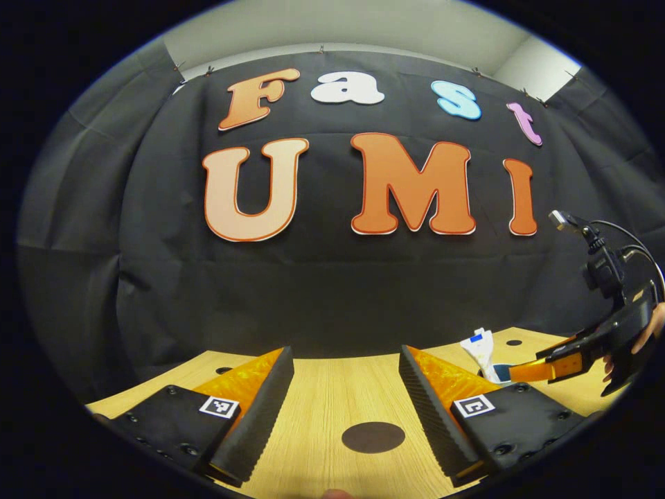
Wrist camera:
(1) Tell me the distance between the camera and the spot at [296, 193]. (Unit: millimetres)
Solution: That's 565 millimetres.
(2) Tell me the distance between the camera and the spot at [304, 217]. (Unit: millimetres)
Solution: That's 568 millimetres.
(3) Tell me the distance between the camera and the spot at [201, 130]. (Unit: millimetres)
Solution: That's 556 millimetres.
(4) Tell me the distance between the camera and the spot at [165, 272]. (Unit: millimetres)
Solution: That's 525 millimetres.
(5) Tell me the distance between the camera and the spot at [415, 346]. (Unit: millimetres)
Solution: That's 602 millimetres.
